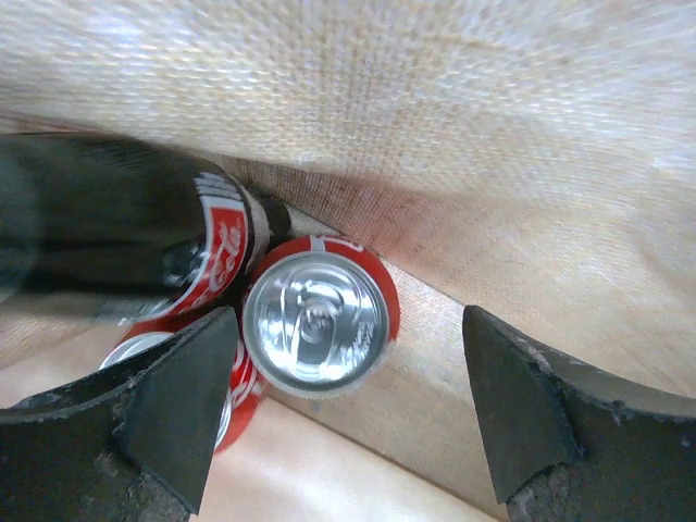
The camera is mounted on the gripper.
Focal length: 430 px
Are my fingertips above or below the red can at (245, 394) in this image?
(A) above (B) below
(A) above
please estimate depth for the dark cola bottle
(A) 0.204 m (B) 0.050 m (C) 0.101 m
(C) 0.101 m
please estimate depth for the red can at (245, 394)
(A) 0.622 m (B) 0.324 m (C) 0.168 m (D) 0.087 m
(C) 0.168 m
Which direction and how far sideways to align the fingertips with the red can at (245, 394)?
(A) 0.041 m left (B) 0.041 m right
(A) 0.041 m left
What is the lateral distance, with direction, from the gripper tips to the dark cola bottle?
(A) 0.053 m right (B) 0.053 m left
(B) 0.053 m left
